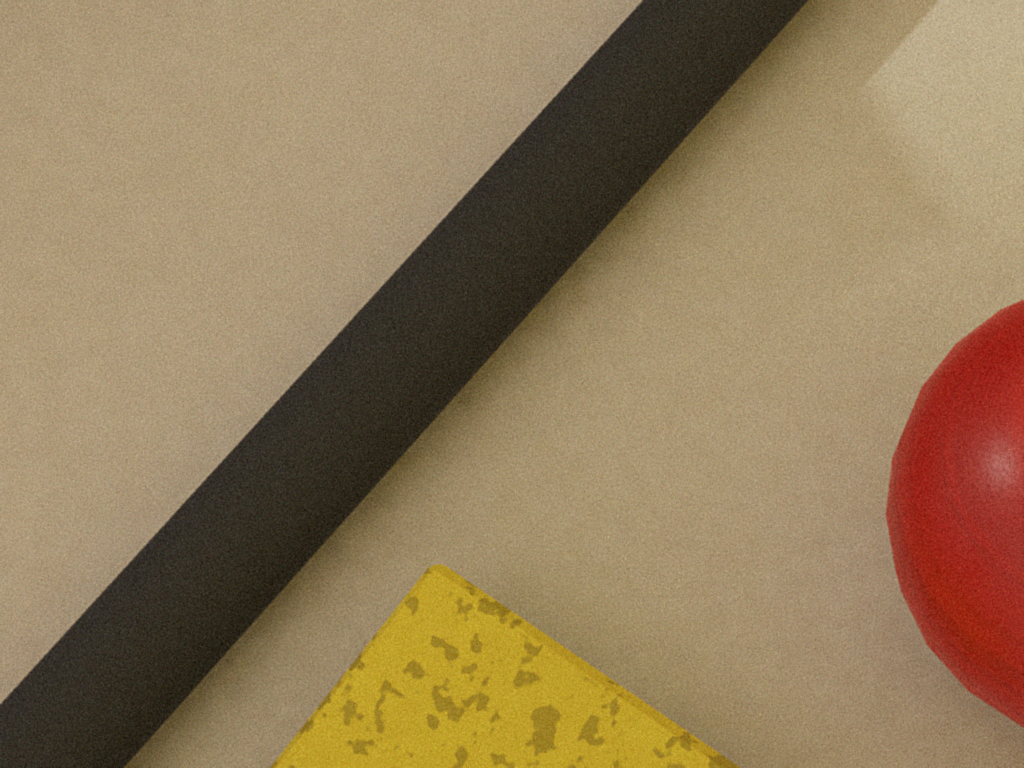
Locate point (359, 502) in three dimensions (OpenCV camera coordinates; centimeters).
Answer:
(-2.9, 2.3, 41.6)

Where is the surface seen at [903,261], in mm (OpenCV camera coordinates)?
(75, -24, 419)

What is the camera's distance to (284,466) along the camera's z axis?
0.40 m

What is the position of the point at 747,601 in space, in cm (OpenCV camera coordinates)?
(4.3, 3.9, 39.6)

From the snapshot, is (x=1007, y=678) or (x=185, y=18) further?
(x=185, y=18)

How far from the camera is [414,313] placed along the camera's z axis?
0.41 meters

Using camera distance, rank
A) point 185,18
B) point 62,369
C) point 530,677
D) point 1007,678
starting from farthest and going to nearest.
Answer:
point 185,18 > point 62,369 > point 530,677 > point 1007,678

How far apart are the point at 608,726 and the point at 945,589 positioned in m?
0.07

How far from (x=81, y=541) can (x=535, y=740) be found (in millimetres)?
117

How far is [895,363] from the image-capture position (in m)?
0.41

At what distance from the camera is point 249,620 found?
408 millimetres

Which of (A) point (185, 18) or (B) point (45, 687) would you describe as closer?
(B) point (45, 687)

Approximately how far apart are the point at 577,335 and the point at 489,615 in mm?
72

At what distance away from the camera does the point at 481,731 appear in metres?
0.37

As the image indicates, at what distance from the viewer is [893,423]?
1.327 feet

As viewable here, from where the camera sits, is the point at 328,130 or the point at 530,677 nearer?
the point at 530,677

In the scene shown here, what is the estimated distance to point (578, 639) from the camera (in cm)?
40.1

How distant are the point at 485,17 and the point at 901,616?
0.542 ft

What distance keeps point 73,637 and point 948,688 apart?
15.8 centimetres

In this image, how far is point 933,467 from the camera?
0.33 m

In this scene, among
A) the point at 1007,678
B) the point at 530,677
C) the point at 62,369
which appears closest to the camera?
the point at 1007,678

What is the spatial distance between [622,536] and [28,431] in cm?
13.0

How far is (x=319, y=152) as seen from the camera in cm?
46.7
